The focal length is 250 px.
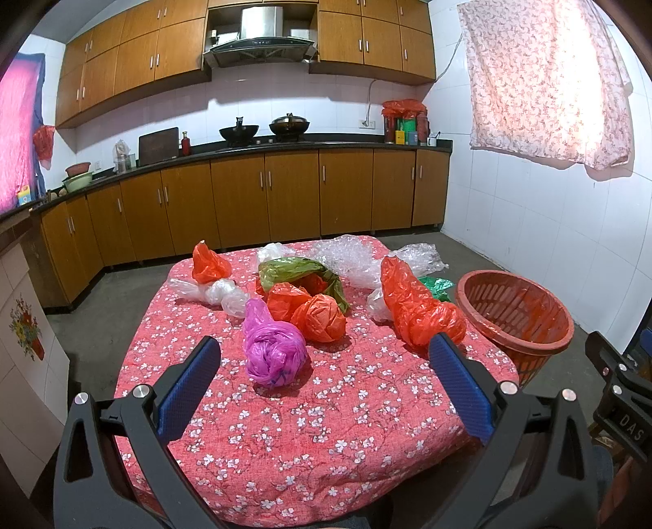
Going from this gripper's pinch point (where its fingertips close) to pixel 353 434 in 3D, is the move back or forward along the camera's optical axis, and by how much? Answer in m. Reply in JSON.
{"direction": "forward", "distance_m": 0.077}

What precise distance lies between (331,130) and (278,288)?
2.158 metres

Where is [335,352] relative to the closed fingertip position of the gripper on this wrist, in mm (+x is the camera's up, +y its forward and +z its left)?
(-81, 185, -13)

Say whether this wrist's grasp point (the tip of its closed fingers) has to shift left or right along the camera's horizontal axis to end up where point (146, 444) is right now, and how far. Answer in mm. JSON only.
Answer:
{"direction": "left", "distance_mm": 47}

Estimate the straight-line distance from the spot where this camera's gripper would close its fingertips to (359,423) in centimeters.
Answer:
16.0

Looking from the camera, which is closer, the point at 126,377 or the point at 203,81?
the point at 126,377

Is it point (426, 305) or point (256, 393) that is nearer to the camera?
point (256, 393)

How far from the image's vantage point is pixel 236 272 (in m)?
0.524

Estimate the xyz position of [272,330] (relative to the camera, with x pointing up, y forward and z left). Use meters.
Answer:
(-0.075, 0.274, 0.061)

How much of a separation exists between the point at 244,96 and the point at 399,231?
1848mm

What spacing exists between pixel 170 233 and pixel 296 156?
108.4 centimetres

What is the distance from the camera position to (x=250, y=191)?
1641 millimetres

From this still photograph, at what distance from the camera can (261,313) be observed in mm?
313

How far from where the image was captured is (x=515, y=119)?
106.6 cm

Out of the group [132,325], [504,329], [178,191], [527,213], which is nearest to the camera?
[504,329]

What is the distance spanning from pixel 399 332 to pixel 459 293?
0.591ft

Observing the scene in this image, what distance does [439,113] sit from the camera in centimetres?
182.4

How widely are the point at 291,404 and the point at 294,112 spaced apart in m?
2.274

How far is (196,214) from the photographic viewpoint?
159.9 cm

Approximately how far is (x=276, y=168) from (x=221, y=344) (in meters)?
1.518

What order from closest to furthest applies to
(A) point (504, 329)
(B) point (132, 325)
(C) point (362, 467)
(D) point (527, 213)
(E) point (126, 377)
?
(C) point (362, 467) < (E) point (126, 377) < (A) point (504, 329) < (B) point (132, 325) < (D) point (527, 213)

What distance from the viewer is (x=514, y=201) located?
1.307 m

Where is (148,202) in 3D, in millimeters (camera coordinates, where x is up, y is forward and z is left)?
(448, 1447, 1287)

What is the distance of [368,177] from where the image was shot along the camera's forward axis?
1797mm

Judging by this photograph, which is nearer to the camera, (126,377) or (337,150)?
(126,377)

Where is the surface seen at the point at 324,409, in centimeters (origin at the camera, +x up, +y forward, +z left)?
(-15.5, 23.7, 0.2)

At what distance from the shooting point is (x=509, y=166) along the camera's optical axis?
1271 mm
